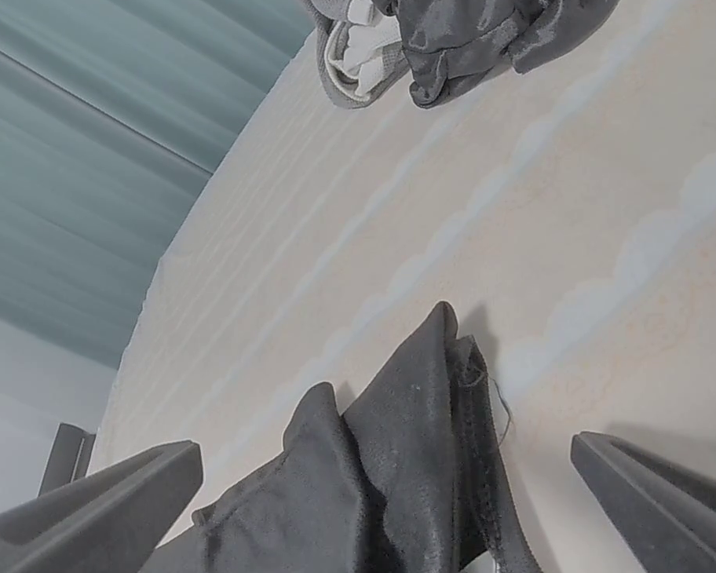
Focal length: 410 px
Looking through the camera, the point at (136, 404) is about 70.3 cm away.
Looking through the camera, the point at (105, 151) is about 151.1 cm away.
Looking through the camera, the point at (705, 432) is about 7.6 cm away.
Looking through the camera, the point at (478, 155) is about 18.9 cm away.
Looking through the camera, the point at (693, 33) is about 10.6 cm away.
